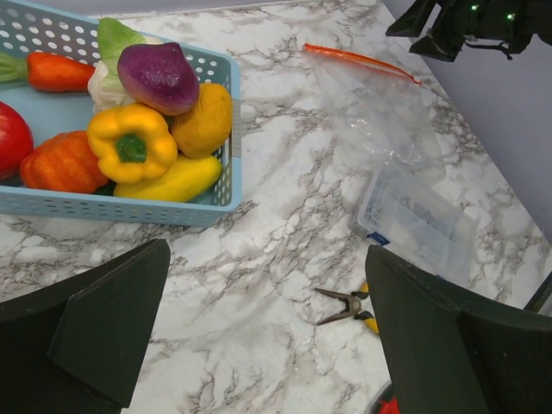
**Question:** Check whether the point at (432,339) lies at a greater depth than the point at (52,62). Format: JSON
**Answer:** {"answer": false}

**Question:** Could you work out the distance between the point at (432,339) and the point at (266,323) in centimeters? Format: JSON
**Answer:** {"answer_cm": 34}

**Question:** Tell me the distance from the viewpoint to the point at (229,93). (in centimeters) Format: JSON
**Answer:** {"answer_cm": 41}

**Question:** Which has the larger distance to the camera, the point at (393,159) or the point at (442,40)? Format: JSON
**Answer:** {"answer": "point at (393,159)"}

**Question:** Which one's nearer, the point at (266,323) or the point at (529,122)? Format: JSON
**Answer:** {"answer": "point at (266,323)"}

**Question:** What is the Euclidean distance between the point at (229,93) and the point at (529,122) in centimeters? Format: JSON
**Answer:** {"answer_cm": 63}

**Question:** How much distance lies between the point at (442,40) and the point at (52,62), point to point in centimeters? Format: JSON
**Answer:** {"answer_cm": 54}

